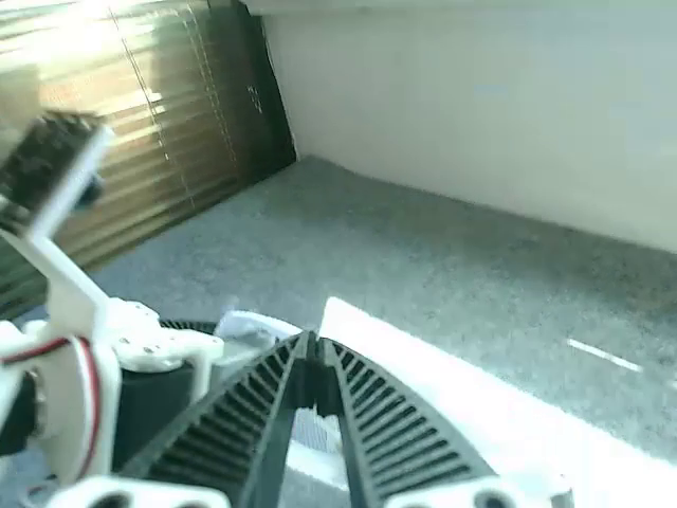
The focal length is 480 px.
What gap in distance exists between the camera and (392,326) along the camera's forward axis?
0.42 meters

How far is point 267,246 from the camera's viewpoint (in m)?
0.55

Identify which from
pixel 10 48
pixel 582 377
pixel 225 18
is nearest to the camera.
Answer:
pixel 582 377

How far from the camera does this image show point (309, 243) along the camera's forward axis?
1.785 ft

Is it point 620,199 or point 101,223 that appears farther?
point 101,223

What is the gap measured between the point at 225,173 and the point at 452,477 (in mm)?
652

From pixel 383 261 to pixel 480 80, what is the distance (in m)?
0.20

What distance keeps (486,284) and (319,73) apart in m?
0.35

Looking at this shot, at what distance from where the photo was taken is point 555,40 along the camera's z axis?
1.317ft

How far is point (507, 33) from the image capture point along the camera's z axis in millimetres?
425

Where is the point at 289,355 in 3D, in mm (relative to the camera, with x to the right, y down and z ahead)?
(-16, 25, 119)

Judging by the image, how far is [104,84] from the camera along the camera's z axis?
55.3 cm

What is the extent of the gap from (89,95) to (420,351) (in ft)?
1.54

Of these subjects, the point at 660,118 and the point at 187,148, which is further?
the point at 187,148

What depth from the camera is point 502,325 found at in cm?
40.0

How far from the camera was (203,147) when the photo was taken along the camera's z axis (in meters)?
0.65

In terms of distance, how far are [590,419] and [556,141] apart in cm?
24.7

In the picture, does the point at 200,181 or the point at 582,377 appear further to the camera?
the point at 200,181

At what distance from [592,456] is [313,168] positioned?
0.51m

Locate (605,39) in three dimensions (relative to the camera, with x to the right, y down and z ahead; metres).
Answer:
(0.199, -0.169, 0.376)

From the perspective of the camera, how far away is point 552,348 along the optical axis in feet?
1.23

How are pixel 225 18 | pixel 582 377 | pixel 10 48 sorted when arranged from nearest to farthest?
pixel 582 377 < pixel 10 48 < pixel 225 18

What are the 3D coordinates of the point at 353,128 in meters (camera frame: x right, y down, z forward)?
(0.002, -0.164, 0.624)
